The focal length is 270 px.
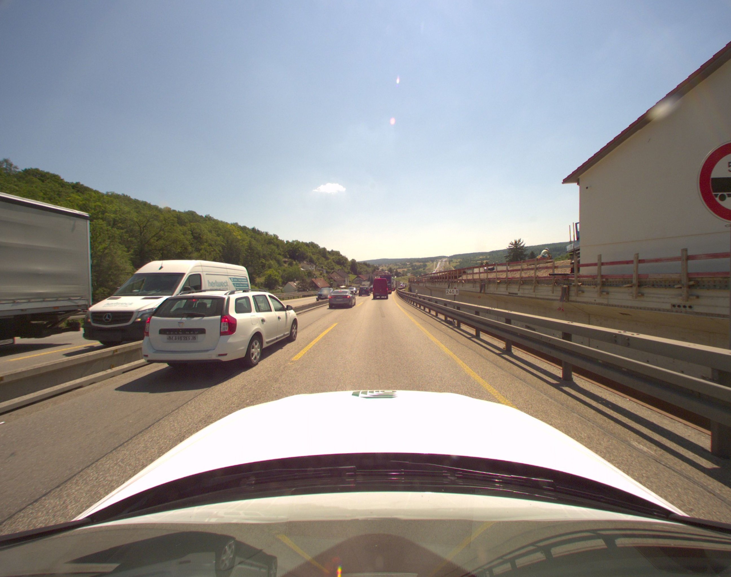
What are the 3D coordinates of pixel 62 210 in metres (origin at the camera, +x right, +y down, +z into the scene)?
(-8.68, -2.12, 7.71)

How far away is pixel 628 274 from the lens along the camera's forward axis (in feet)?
33.5

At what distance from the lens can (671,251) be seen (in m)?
9.35

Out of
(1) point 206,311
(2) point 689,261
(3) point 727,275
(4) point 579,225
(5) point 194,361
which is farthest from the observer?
(4) point 579,225

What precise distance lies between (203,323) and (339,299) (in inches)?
621

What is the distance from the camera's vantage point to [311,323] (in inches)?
482

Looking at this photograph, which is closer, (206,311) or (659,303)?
(206,311)

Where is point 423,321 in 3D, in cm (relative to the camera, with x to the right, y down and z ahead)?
(239, 151, 1225)

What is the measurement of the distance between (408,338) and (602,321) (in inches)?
425

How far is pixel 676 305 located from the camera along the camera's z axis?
881cm

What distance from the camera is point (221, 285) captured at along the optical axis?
10.2 meters

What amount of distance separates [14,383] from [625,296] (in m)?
16.0

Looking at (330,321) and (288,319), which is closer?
(288,319)

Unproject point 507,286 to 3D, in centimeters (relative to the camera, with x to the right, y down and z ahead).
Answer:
(954, 0, 1908)

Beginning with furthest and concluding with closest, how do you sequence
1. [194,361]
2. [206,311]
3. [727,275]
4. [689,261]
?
[689,261], [727,275], [206,311], [194,361]

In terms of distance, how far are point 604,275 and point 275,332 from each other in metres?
12.8

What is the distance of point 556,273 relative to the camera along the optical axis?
46.4 ft

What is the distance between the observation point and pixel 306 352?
6428 mm

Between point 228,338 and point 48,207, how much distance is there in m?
7.54

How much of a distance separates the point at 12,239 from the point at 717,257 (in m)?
18.3

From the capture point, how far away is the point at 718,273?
7.57 m

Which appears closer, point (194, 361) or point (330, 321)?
point (194, 361)

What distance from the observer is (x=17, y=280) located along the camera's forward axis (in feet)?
22.2
